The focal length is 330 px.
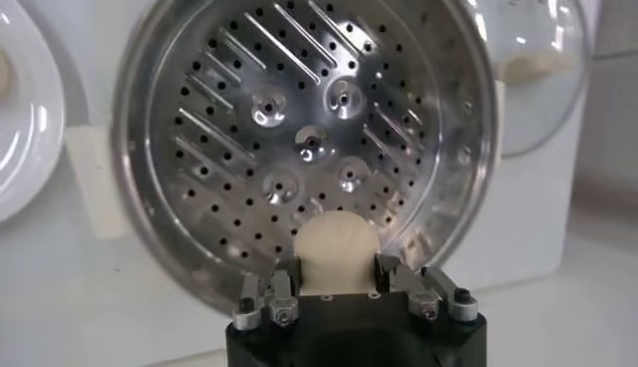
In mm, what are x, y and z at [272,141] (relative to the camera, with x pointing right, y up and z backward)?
(-46, 43, -306)

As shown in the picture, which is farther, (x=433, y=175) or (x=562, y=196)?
(x=562, y=196)

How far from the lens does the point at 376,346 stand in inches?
5.05

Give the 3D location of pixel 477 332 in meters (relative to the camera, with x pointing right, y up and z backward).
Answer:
(0.065, -0.062, -0.139)

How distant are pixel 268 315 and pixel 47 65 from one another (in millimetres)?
381

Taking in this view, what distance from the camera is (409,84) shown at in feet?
1.07

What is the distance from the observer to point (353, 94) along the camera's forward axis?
0.32 metres

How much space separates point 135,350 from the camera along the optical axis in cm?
46.1

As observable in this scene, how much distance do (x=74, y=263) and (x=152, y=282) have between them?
9.5 cm

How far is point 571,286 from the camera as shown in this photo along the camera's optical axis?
568 millimetres

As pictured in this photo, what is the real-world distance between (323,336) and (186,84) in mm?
233

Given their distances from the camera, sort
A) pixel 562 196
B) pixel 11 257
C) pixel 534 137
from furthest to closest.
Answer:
pixel 562 196 → pixel 534 137 → pixel 11 257

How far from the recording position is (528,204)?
22.91 inches

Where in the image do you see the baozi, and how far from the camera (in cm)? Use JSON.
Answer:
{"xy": [337, 249], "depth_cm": 22.3}

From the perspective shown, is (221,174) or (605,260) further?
(605,260)

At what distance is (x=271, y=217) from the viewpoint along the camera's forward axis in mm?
323

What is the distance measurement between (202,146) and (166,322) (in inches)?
12.20

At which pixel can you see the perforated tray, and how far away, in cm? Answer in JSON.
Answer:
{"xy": [300, 140], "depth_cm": 31.3}

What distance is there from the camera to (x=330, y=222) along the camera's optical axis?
0.754 ft
